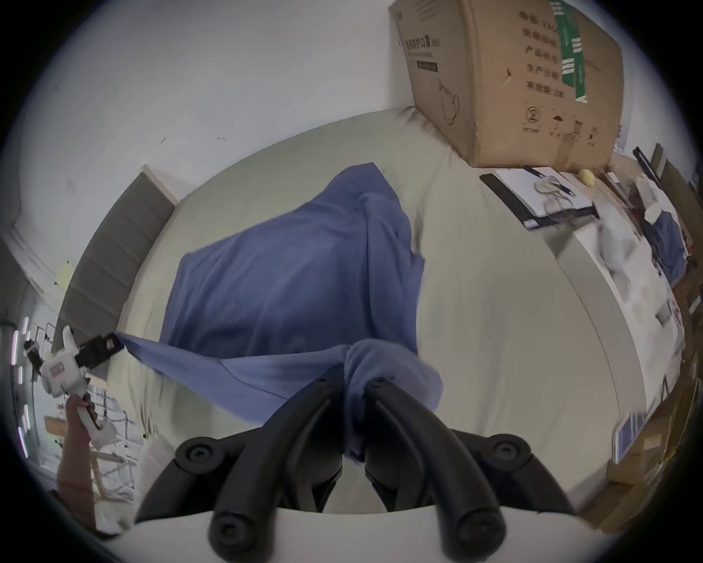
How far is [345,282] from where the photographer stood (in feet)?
0.96

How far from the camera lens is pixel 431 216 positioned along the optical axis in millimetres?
326

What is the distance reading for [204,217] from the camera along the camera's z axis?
0.62 meters

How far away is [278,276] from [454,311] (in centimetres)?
27.3

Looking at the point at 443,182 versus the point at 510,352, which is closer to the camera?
the point at 510,352

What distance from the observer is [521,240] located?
0.835 ft

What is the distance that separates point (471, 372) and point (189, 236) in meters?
0.87

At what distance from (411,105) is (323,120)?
41.0cm

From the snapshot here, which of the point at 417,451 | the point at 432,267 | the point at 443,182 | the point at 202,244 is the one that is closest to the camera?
the point at 417,451

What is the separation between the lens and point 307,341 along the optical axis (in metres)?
0.26

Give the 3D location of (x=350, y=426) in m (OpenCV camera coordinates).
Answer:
(0.000, 0.070, 0.086)

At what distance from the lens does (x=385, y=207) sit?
31.2 cm

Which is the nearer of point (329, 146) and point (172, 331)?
point (172, 331)

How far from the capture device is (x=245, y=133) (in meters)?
0.77

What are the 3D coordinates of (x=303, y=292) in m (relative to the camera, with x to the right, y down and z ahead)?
(-0.071, 0.015, 0.305)

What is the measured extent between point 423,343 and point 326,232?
0.774 ft

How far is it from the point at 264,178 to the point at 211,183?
0.54 metres

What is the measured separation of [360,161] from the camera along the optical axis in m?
0.48

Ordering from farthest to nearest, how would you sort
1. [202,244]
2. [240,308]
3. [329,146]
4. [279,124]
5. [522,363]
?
[279,124] > [329,146] > [202,244] > [240,308] > [522,363]

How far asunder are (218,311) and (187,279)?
21.1 centimetres

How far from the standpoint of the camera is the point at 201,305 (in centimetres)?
36.1

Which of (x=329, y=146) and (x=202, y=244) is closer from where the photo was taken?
(x=202, y=244)

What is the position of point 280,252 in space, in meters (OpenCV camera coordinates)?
(-0.128, -0.053, 0.363)
